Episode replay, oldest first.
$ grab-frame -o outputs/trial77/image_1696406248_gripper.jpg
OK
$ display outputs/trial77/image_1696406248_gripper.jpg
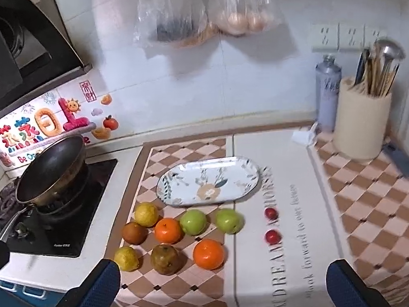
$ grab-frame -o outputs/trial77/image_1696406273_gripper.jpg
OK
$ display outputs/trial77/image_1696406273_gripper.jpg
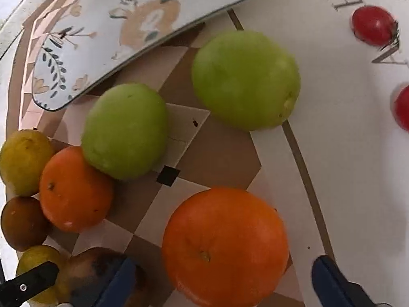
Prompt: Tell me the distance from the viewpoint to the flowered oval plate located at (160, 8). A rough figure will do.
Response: Approximately 0.17 m.

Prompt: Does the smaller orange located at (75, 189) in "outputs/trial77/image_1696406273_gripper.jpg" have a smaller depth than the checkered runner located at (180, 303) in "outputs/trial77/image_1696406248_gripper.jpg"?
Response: Yes.

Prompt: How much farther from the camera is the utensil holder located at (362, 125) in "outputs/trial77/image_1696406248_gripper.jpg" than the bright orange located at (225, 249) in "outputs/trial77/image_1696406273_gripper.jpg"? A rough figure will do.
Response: 0.45 m.

